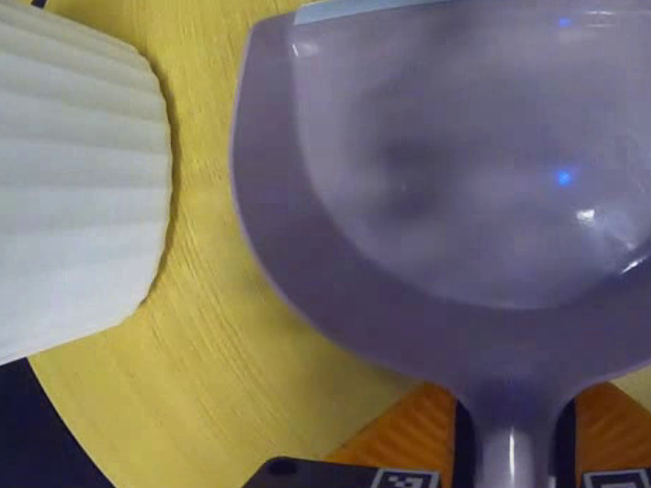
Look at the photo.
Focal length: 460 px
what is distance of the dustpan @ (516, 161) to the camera ~15.9 centimeters.
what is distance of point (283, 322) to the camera ~22.3 centimeters.
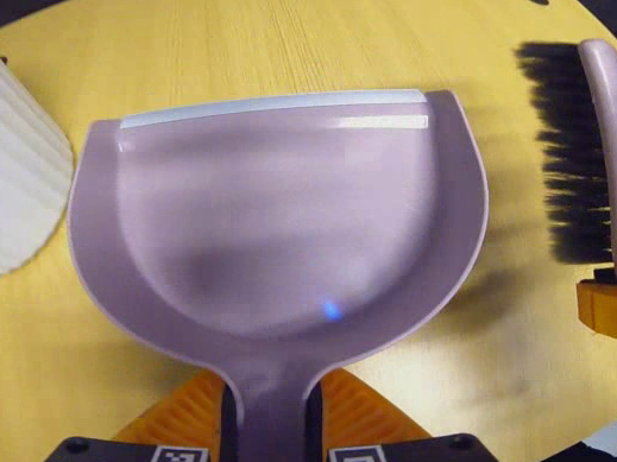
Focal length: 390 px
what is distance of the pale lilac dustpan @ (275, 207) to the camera ~16.0 centimeters.
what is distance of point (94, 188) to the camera ~14.4 centimeters.
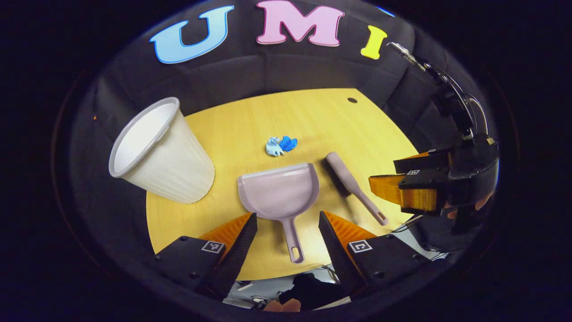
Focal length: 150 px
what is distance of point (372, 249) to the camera ~5.4 centimeters.
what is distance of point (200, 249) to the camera ~5.8 centimeters.
